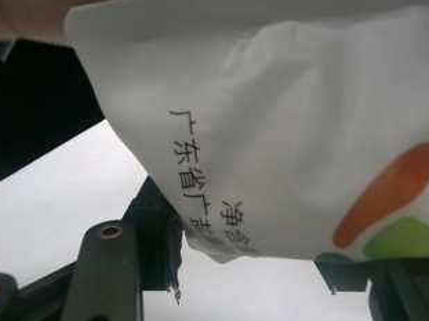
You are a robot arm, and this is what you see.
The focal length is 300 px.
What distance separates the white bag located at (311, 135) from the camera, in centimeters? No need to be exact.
6cm, roughly.
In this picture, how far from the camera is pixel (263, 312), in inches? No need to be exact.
Its depth is about 7in.
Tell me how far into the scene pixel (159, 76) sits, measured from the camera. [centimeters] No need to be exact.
Depth: 7cm.
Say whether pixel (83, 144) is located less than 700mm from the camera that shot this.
yes
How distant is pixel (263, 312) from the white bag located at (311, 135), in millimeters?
It comes to 160mm.
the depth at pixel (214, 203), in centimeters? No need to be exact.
Somewhere near 7cm.
